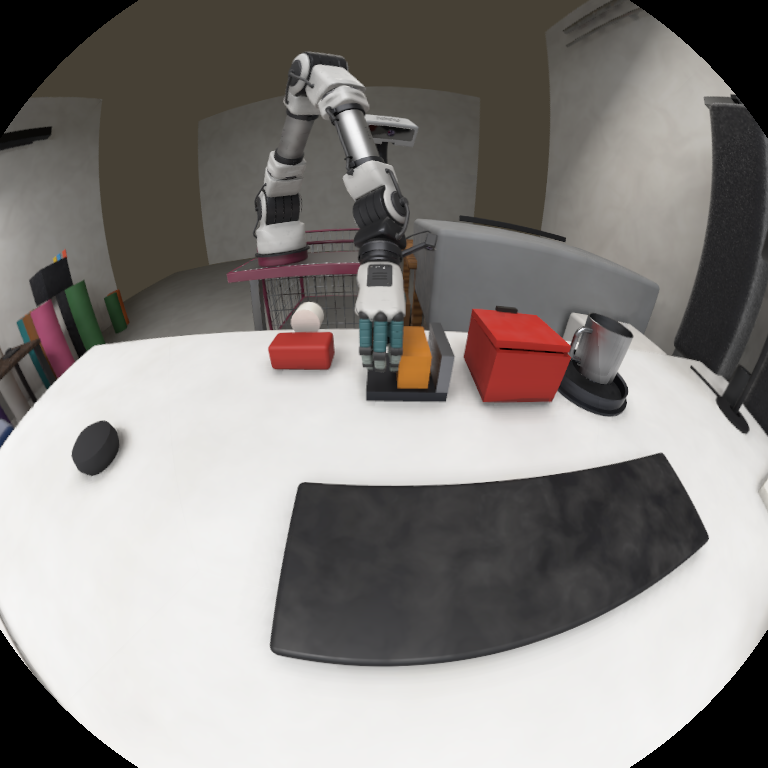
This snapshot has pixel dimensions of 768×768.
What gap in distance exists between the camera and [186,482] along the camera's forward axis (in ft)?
0.875

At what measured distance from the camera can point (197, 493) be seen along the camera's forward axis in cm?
25.8

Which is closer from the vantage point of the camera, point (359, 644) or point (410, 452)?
point (359, 644)

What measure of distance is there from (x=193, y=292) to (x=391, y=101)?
5543 millimetres

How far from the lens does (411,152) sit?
4.366 meters

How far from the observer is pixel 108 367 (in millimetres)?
475

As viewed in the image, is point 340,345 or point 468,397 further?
point 340,345

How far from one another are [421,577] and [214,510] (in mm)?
229

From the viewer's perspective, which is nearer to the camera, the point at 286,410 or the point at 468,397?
the point at 286,410

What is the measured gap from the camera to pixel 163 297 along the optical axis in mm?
3624

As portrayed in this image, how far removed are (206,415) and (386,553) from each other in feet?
1.100

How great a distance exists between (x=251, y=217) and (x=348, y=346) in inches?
264.25

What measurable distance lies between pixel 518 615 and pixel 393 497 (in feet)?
0.546

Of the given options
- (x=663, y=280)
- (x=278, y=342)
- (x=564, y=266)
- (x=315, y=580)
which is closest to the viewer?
(x=315, y=580)

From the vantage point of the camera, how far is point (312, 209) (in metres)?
5.135

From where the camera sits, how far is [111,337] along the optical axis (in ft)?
7.963

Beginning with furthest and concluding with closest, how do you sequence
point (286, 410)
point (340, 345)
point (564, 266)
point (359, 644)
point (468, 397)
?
point (564, 266) → point (340, 345) → point (468, 397) → point (286, 410) → point (359, 644)

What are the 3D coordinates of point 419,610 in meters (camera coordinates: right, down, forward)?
(0.028, 0.179, 0.165)

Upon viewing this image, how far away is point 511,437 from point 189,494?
425 mm

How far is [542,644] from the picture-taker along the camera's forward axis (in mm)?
135

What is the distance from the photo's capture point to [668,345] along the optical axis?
1.118 m

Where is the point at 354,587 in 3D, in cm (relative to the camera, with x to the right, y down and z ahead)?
(-2.4, 16.6, 18.1)

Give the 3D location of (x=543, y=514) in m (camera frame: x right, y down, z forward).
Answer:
(0.165, 0.135, 0.229)
